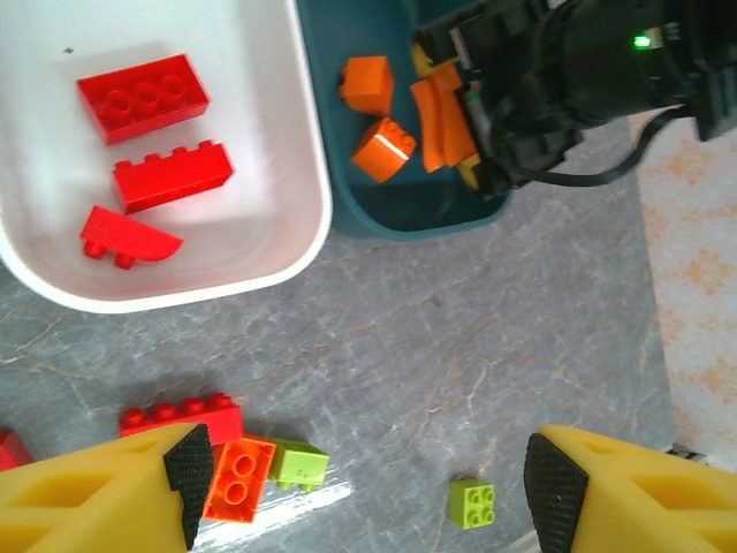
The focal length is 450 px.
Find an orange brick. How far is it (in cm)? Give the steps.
Pixel: (366, 89)
Edge pixels: (344, 80), (392, 88)
Span in pixels = √((392 − 344)² + (88 − 80)²) = 49 px
Actual span ≈ 3.9 cm
Distance from the camera = focal length × actual span ÷ span in pixels = 450 × 3.9 ÷ 49 = 35.8 cm
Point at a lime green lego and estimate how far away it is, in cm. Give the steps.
Pixel: (472, 495)
Edge pixels: (450, 504), (493, 504)
Span in pixels = 493 − 450 = 43 px
Actual span ≈ 3.6 cm
Distance from the camera = focal length × actual span ÷ span in pixels = 450 × 3.6 ÷ 43 = 37.7 cm
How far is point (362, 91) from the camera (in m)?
0.336
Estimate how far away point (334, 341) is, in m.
0.335
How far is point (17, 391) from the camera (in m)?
0.237
